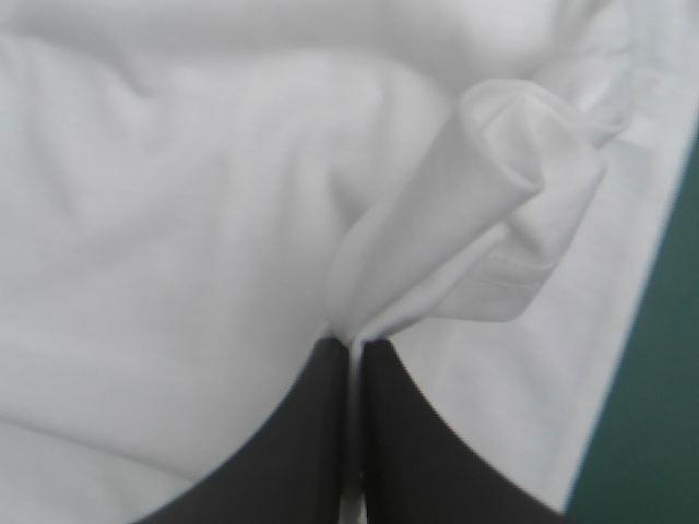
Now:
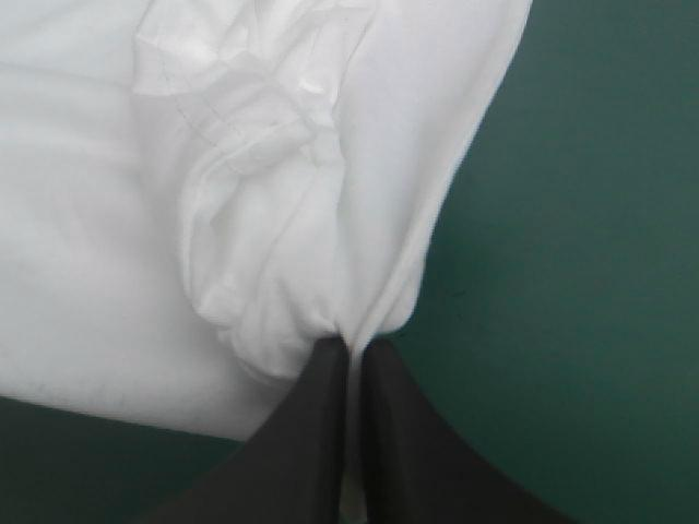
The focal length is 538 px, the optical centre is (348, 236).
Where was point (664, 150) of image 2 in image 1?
out of view
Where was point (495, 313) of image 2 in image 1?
out of view
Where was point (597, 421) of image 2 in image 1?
out of view
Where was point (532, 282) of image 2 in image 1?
out of view
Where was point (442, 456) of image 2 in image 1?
on the gripper
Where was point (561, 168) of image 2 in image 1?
out of view
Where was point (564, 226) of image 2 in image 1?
out of view
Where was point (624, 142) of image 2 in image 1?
out of view
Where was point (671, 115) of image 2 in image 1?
out of view
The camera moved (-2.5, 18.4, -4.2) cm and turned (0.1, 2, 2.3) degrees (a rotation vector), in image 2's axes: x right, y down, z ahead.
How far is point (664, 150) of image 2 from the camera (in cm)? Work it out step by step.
In image 1: out of view, so can't triangulate
Estimated depth ≈ 22.2 cm
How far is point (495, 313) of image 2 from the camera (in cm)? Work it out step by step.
In image 1: out of view, so can't triangulate
Estimated depth ≈ 23.8 cm
